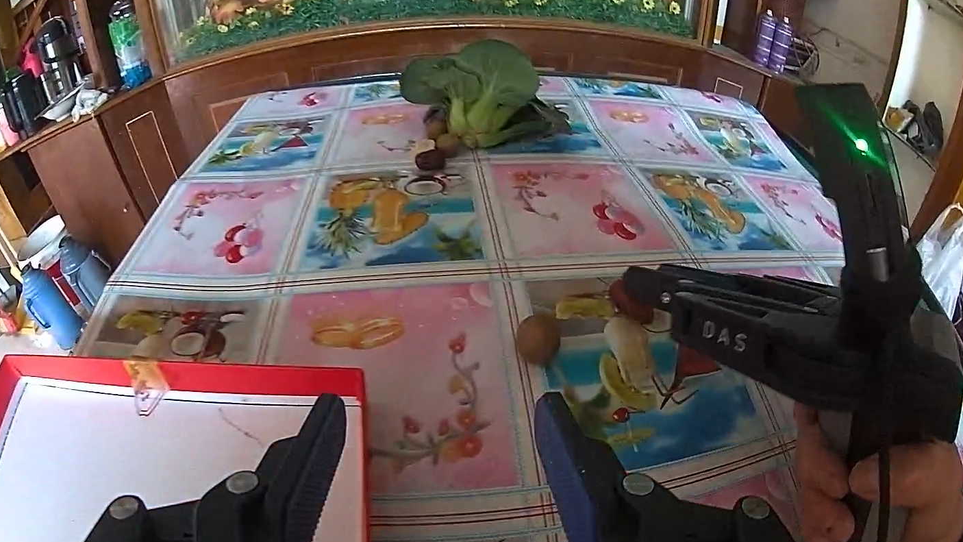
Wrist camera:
Operator: To get the brown round fruit seen at 539,337 sharp after focusing on the dark date seen at 427,159, would the focus have to move closer in?
Robot: yes
Operator: If a level laser beam moves upward across the image from its bottom, which of the brown round fruit seen at 539,337 or the dark date seen at 427,159 does it cross first?
Robot: the brown round fruit
Operator: If a second camera were placed far out along the first camera's view direction, facing back at it, which object would it see as closer, the brown round fruit seen at 539,337 or the dark date seen at 427,159?
Robot: the dark date
